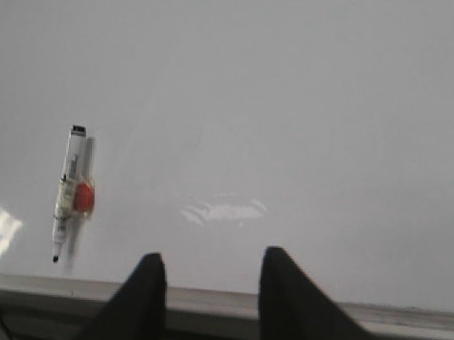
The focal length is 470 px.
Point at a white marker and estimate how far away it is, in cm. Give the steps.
Position in the image: (72, 169)
Endpoints: (53, 262), (80, 126)
Apparent size = sqrt((80 - 53)^2 + (262 - 126)^2) = 139 px
Physical size: about 13.7 cm
Distance = focal length * physical size / apparent size = 470 * 13.7 / 139 = 46.3 cm
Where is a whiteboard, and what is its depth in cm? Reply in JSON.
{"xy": [304, 95], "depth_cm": 34.6}
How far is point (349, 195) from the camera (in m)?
0.32
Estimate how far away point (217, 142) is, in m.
0.39
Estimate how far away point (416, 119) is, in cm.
30.1
